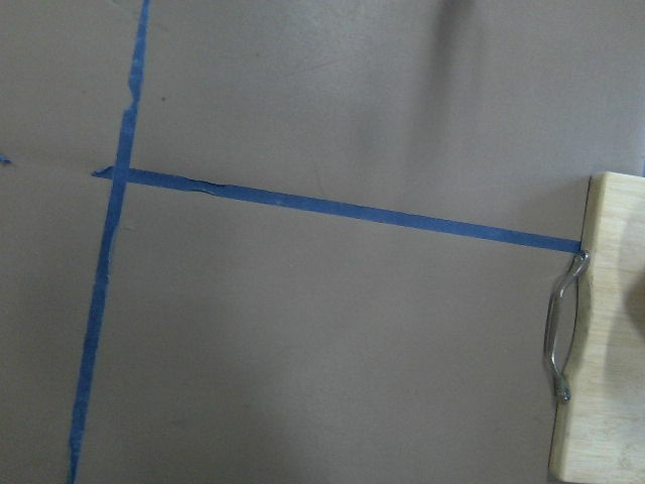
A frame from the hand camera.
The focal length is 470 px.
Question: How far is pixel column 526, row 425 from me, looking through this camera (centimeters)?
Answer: around 36.4 cm

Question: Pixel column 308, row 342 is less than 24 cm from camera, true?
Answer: nope

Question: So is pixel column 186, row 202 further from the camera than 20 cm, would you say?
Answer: yep

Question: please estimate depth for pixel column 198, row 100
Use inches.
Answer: around 13.2 in

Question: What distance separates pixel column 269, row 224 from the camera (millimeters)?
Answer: around 341 mm

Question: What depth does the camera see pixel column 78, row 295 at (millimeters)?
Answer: around 327 mm

